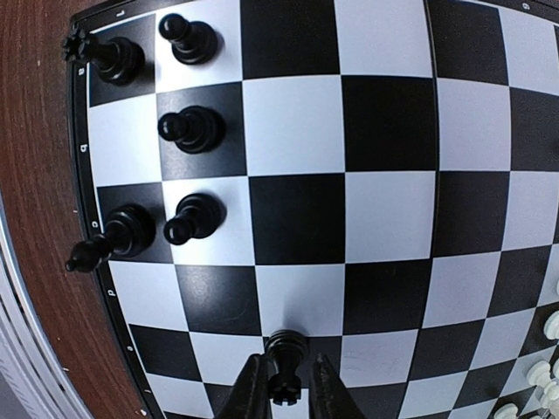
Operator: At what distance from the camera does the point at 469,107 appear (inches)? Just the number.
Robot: 3.3
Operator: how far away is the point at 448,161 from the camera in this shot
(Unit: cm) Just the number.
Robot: 8.9
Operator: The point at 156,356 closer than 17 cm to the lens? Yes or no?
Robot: Yes.
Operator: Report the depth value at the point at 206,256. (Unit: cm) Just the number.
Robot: 10.4
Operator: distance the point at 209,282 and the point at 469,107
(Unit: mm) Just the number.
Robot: 113
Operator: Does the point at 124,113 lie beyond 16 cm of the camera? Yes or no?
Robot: No.
